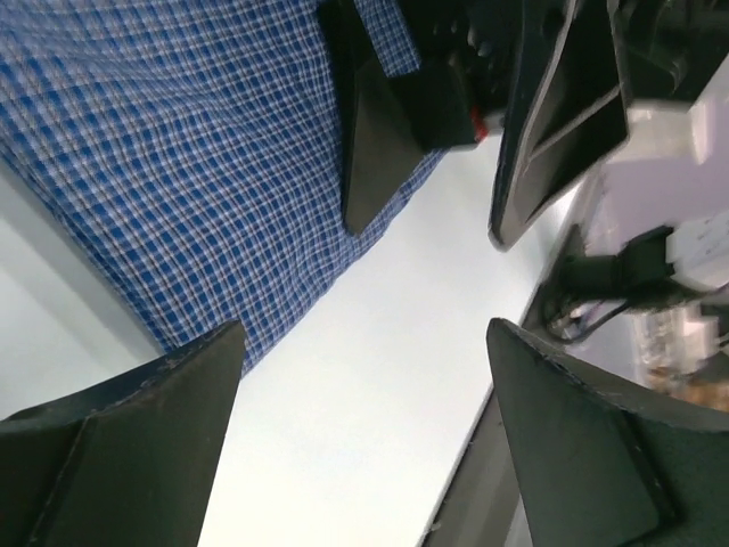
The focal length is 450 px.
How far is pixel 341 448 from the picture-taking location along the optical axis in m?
0.263

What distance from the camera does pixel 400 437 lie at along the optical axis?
12.01 inches

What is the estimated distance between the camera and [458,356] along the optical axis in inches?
14.43

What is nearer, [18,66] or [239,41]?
[18,66]

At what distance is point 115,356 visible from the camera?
17.8 centimetres

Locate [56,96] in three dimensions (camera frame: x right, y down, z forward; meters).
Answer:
(-0.104, -0.058, 0.151)

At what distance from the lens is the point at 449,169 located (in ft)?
1.236

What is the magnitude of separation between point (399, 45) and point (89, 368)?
221 mm

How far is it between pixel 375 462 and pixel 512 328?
19.0 centimetres

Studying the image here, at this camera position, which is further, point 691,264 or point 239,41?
point 691,264

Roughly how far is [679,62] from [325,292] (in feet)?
0.742

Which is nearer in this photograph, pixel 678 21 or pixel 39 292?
pixel 39 292

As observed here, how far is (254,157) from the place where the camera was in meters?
0.206

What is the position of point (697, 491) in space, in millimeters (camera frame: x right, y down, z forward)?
(43, 29, 58)

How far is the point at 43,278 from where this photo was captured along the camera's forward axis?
0.162m

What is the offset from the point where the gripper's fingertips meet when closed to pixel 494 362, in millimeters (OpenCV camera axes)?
(43, 12, -7)

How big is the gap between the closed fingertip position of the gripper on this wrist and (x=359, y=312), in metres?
0.134

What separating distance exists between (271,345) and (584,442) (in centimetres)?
15.7

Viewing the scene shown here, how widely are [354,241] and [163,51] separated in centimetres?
12.7

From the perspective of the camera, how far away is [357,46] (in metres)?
0.227

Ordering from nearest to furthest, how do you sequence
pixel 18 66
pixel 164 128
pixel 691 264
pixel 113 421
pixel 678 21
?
1. pixel 113 421
2. pixel 18 66
3. pixel 164 128
4. pixel 678 21
5. pixel 691 264

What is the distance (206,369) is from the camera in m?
0.117

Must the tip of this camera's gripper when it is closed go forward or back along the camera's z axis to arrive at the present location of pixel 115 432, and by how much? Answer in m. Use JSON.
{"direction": "back", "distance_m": 0.074}

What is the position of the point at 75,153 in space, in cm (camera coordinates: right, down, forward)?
(-10.0, -4.0, 15.4)

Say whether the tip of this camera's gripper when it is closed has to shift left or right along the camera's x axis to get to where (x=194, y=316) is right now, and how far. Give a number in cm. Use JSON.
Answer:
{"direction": "left", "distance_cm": 6.8}

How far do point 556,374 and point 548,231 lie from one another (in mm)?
478

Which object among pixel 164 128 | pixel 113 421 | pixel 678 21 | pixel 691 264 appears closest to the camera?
pixel 113 421
